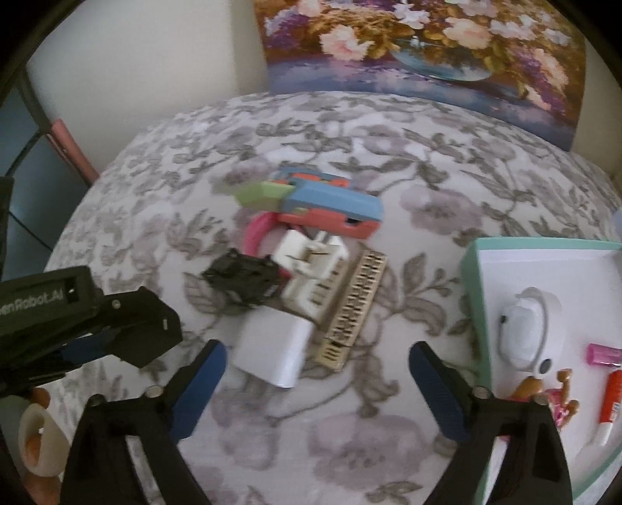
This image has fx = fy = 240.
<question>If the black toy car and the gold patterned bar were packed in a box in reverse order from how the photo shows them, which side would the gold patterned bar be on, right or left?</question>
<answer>Left</answer>
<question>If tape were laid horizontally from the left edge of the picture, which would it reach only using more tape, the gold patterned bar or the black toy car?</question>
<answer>The gold patterned bar</answer>
